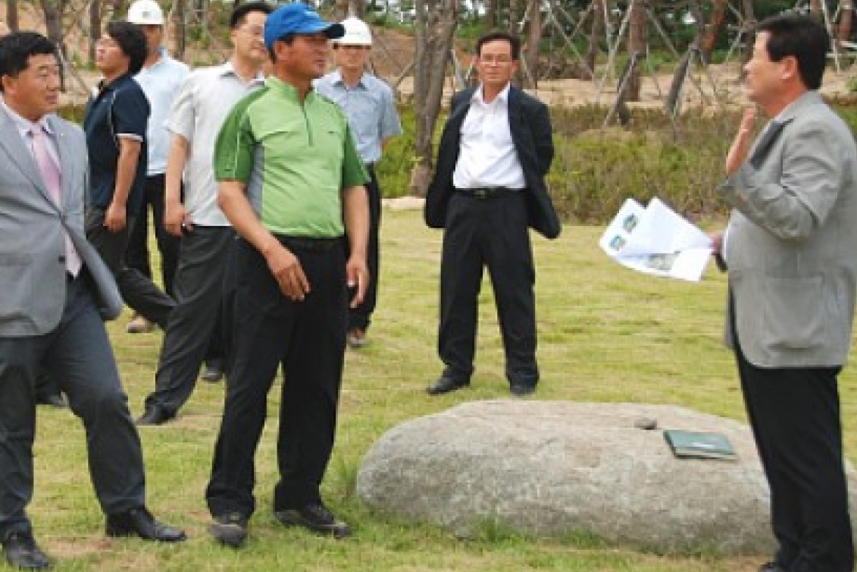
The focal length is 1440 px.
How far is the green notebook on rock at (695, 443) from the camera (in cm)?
455.9
